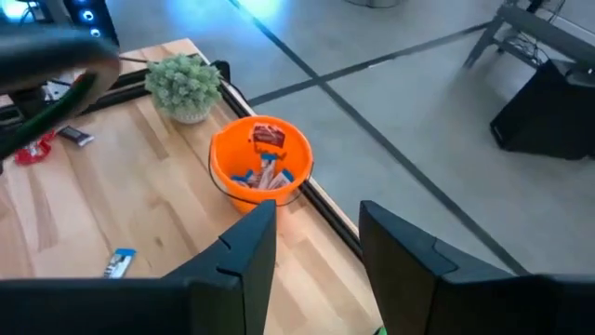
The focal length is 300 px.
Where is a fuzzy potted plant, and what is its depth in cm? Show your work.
Position in the image: (183, 86)
Edge pixels: (146, 88), (218, 88)
Apparent size = 218 - 146 = 72 px
Actual size: about 14.4 cm
Depth = focal length * actual size / apparent size = 300 * 14.4 / 72 = 60.0 cm
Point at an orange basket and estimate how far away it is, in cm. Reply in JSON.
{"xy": [258, 167], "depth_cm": 60.7}
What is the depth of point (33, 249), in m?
0.482
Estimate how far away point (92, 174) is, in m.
0.580
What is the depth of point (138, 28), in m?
2.359
